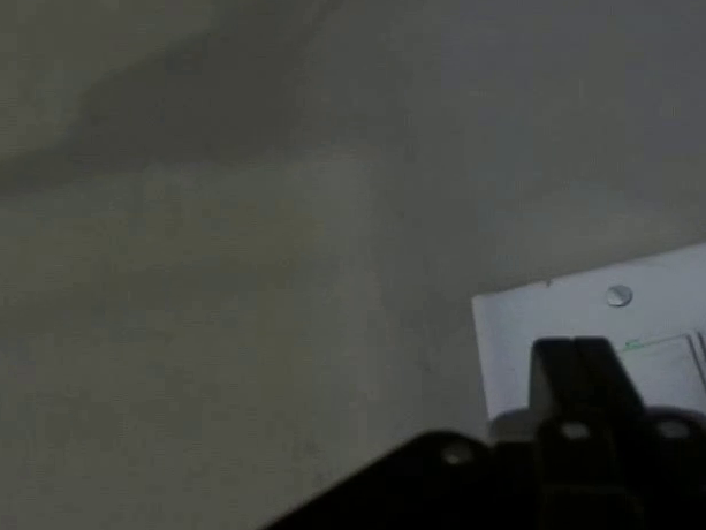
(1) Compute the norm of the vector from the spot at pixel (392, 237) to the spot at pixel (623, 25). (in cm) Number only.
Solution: 11.3
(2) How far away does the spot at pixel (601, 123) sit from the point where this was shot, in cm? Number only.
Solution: 26.5
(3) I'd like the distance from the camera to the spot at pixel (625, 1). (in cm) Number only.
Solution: 29.8
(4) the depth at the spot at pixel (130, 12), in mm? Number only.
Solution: 391
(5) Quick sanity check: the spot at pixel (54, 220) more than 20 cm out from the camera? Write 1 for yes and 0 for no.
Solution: 1
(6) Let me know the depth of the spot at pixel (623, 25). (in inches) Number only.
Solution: 11.4
